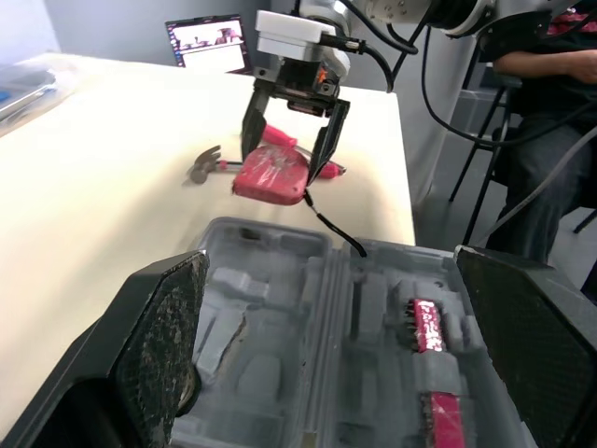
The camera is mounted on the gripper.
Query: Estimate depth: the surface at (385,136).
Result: About 56.2 centimeters from the camera.
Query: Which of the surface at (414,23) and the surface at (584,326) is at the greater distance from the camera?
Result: The surface at (414,23) is further.
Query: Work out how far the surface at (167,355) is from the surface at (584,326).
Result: They're about 7.5 centimeters apart.
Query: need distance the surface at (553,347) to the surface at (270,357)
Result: Approximately 20.6 centimeters.
